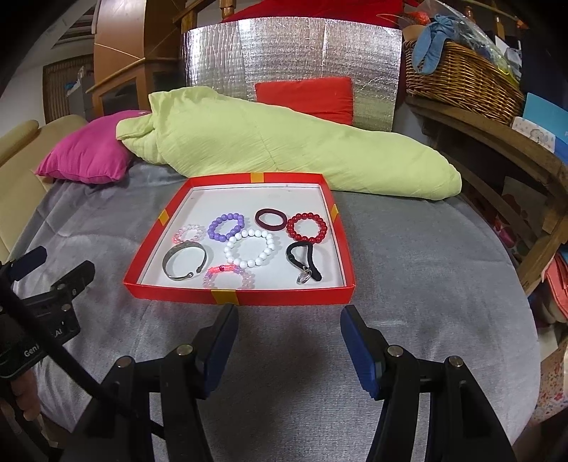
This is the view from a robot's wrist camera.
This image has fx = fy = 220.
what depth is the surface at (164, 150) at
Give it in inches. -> 15.4
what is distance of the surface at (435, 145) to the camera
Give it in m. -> 0.784
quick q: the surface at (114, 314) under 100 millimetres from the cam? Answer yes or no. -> no
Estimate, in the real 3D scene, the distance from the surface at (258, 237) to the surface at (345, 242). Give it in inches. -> 4.6
